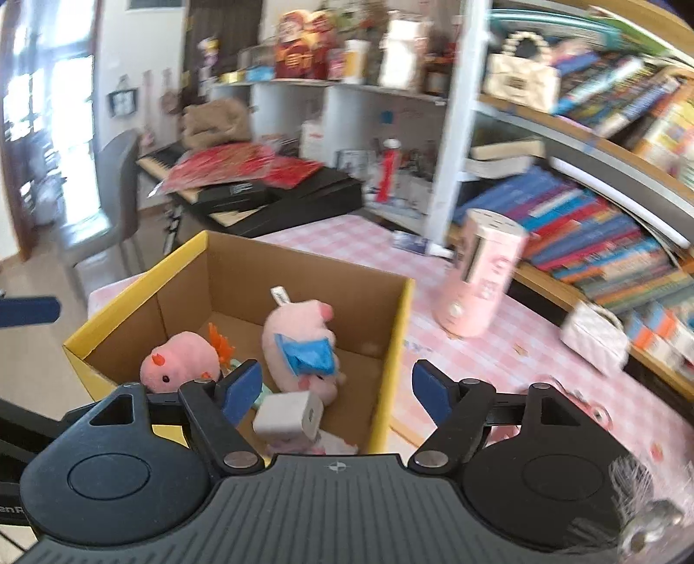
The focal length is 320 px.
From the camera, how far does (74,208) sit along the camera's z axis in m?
2.090

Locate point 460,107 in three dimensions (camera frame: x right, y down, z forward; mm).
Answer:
(215, -313, 467)

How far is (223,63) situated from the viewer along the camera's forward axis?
142.9cm

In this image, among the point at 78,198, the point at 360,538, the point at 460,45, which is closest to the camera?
the point at 360,538

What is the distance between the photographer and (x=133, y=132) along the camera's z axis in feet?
3.662

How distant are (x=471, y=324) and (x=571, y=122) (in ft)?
1.224

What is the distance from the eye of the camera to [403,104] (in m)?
0.839

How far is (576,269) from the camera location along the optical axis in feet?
1.574

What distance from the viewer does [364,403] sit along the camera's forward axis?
0.312 m

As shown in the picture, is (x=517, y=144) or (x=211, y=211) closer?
(x=517, y=144)

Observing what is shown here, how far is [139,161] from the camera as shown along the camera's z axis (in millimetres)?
1023

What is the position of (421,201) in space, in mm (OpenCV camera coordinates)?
(213, -218, 769)

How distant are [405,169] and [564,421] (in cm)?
81.5

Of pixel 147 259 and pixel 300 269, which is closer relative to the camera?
pixel 300 269

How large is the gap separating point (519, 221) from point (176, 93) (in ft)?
8.059

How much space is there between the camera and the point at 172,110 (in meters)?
1.943

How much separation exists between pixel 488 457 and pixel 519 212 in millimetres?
607
